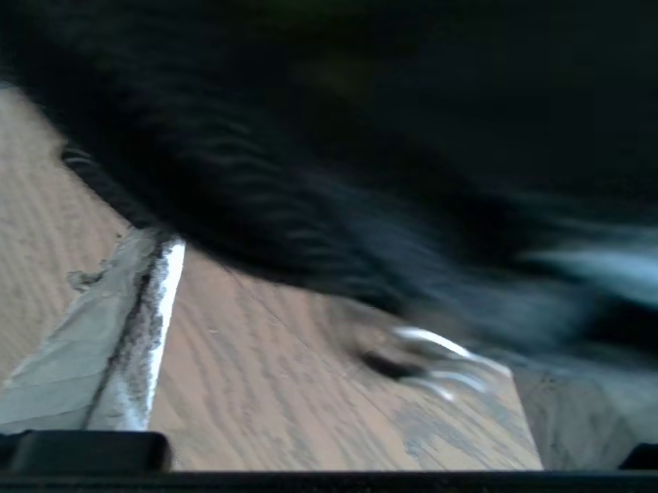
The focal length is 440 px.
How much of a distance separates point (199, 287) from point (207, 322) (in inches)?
0.77

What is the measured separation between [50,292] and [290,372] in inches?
6.35

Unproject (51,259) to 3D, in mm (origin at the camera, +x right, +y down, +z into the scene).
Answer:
(-168, 8, 253)

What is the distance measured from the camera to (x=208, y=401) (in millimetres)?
242

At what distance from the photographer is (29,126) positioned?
23.8 centimetres

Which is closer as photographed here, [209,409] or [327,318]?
[327,318]

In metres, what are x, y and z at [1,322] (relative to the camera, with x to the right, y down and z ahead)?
(-0.220, 0.051, 0.275)

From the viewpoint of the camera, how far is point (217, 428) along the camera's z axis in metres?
0.244

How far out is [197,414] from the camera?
246 millimetres

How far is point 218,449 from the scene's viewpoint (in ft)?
0.810

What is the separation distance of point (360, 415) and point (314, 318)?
0.054 metres

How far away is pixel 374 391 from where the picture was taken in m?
0.215

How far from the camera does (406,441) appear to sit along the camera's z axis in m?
0.216

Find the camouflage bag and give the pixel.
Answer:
[369,137]

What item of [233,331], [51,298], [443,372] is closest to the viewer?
[443,372]

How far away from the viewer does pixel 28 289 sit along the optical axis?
0.263m

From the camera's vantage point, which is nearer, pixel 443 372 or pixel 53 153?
pixel 443 372
